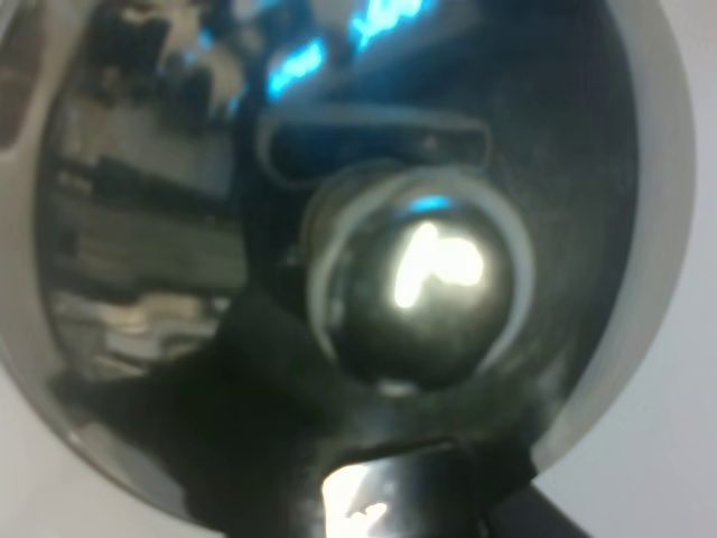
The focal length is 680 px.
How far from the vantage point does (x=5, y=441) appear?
10.02 inches
